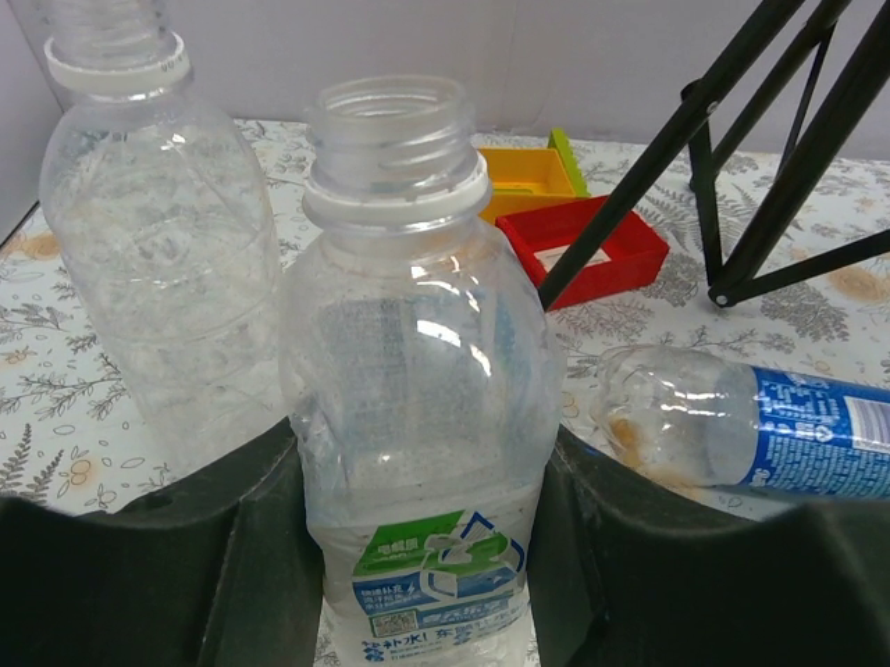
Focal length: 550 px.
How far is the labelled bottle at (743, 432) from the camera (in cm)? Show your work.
True size ≈ 5.5 cm
Edges: (736, 484), (752, 367)
Size in pixels = √((752 − 736)² + (484 − 367)²) = 118 px
Depth = focal length × true size ÷ size in pixels = 550 × 5.5 ÷ 118 = 25.6 cm
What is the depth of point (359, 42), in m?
0.45
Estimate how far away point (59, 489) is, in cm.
25.7
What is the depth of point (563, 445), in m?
0.10
